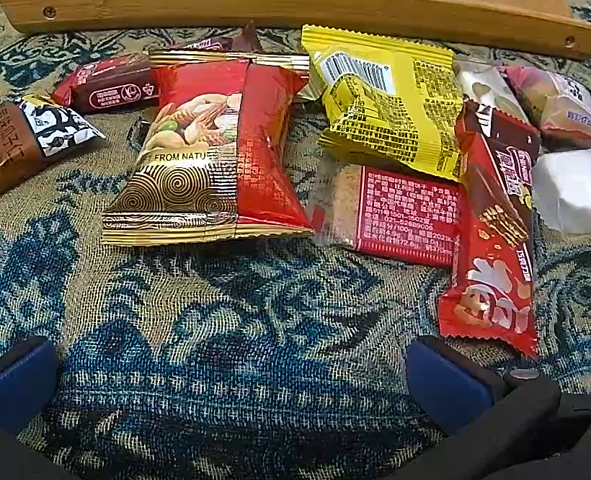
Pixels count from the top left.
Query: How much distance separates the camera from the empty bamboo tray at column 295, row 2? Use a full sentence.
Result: The empty bamboo tray at column 295, row 2 sits 0.272 m from the camera.
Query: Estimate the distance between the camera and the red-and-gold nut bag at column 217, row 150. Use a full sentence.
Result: The distance between the lens and the red-and-gold nut bag at column 217, row 150 is 0.155 m.
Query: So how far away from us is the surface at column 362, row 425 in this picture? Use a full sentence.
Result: The depth of the surface at column 362, row 425 is 0.136 m.
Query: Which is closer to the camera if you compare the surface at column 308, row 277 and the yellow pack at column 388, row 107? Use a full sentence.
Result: Looking at the surface at column 308, row 277 and the yellow pack at column 388, row 107, the camera sits closer to the surface at column 308, row 277.
